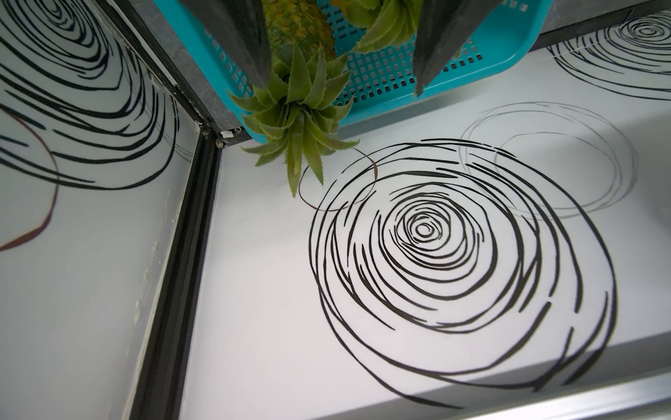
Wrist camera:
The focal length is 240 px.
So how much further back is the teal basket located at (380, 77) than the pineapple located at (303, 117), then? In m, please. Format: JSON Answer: {"value_m": 0.120}
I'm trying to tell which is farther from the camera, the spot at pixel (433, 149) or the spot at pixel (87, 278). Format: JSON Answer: {"value": "spot at pixel (433, 149)"}
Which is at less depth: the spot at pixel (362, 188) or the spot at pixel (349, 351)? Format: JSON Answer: {"value": "spot at pixel (349, 351)"}
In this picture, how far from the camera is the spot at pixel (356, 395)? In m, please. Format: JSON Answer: {"value_m": 0.220}
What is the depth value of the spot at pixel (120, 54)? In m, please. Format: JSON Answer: {"value_m": 0.306}
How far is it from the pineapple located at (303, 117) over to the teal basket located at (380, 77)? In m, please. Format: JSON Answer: {"value_m": 0.174}
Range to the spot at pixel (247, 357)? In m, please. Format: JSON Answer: {"value_m": 0.253}
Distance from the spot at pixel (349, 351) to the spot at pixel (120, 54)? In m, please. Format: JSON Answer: {"value_m": 0.446}
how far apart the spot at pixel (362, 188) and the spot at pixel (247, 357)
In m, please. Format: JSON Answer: {"value_m": 0.238}
